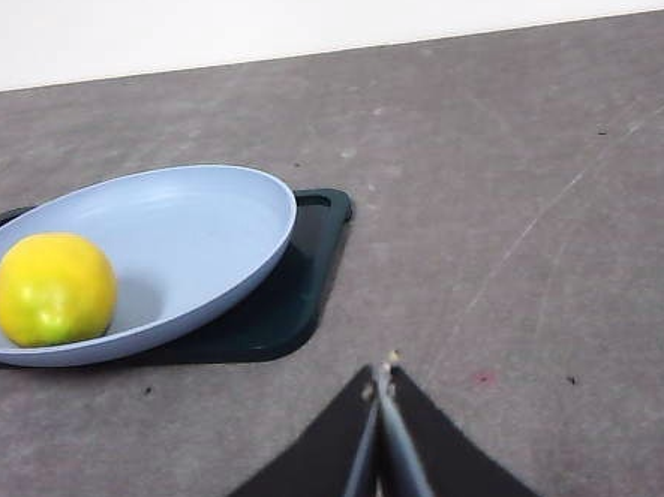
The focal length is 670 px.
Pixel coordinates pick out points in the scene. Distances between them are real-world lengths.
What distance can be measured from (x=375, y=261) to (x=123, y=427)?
0.523ft

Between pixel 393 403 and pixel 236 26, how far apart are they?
28.51 inches

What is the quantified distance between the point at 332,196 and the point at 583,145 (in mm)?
180

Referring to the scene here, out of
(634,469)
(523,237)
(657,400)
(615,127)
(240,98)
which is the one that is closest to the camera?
(634,469)

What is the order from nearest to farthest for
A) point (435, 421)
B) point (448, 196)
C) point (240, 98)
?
point (435, 421)
point (448, 196)
point (240, 98)

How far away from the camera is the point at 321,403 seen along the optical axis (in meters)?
0.304

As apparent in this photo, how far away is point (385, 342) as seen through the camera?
0.330m

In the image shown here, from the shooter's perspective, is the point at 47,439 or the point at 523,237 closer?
the point at 47,439

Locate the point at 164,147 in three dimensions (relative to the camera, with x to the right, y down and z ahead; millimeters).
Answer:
(-147, -89, 609)

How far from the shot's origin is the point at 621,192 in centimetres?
40.3

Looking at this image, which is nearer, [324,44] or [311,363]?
[311,363]

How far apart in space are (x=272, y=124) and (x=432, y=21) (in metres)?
0.247

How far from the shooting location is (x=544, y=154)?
1.519 feet

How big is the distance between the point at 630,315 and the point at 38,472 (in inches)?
10.85

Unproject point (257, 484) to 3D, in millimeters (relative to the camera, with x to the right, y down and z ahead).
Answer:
(-9, 30, 86)

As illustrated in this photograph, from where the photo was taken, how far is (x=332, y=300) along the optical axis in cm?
36.8

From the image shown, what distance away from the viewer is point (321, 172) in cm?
50.5

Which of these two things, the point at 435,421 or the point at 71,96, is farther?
the point at 71,96

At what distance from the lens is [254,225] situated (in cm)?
41.8

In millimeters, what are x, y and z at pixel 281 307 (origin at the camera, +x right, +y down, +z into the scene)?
(-27, 32, 361)

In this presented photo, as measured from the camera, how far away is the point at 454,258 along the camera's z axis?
1.242ft

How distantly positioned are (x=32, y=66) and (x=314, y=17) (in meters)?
0.347

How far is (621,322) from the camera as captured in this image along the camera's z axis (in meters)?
0.308
